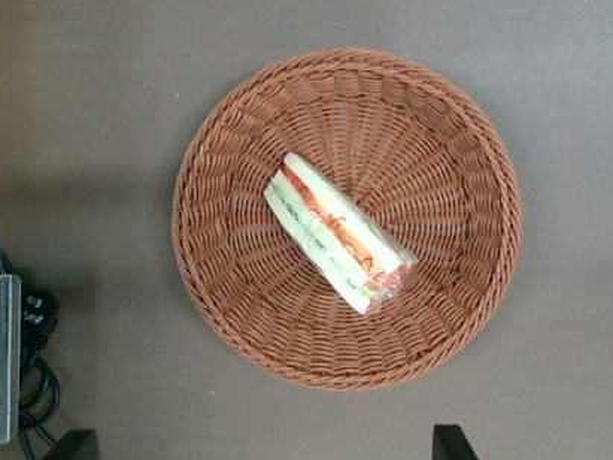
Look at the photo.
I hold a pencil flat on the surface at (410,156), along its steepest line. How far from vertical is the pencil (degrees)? 84°
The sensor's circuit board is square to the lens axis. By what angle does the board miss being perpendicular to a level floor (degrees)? 77°
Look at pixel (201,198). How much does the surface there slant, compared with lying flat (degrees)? 61°
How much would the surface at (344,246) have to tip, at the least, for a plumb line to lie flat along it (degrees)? 50°
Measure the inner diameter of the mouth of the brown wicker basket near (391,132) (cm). 28 cm
